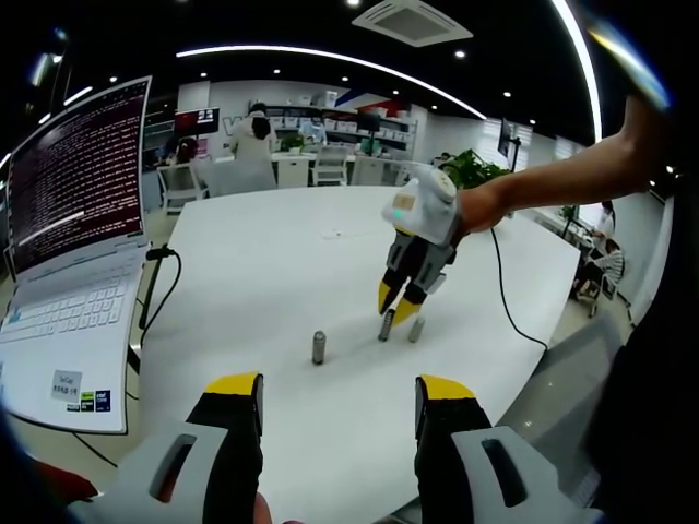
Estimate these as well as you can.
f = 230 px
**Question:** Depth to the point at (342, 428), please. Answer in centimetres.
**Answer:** 22.1 centimetres.

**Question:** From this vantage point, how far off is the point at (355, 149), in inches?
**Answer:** 165.8 inches.

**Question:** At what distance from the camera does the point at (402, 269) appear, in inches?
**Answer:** 12.0 inches.

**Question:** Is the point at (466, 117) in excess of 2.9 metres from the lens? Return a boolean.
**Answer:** True

